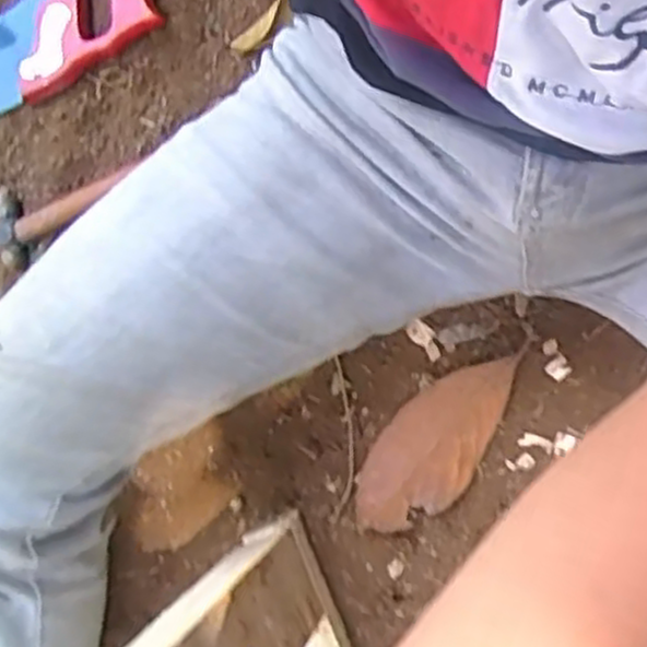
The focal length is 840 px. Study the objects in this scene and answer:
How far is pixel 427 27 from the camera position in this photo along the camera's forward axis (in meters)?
0.368

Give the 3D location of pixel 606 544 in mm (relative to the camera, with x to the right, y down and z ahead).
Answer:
(79, 61, 234)

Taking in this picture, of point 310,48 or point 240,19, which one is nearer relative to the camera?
point 310,48

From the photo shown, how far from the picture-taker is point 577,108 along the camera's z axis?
34.9 cm

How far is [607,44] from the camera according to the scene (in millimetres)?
305

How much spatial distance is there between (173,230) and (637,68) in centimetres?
26.7

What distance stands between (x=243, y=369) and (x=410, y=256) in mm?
122

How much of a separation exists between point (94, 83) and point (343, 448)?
0.349 metres

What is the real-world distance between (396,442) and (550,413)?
109 millimetres

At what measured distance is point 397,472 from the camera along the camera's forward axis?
587 mm

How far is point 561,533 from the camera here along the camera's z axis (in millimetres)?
248

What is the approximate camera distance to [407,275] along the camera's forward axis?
0.485 m

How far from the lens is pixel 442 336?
0.584 meters

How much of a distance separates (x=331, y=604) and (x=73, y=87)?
0.442m

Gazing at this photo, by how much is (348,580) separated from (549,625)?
0.390 metres

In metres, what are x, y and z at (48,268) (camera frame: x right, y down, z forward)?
(-0.161, -0.033, 0.502)

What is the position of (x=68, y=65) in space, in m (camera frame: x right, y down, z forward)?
(-0.199, -0.203, 0.656)

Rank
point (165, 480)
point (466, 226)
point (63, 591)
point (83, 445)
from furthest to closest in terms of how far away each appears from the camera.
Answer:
point (165, 480) > point (63, 591) > point (83, 445) > point (466, 226)

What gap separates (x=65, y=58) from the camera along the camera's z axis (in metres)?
0.651

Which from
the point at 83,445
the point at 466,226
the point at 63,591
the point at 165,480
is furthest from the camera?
the point at 165,480

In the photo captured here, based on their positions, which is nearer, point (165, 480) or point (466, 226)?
point (466, 226)

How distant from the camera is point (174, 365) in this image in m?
0.485

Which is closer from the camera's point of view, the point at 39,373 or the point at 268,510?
the point at 39,373
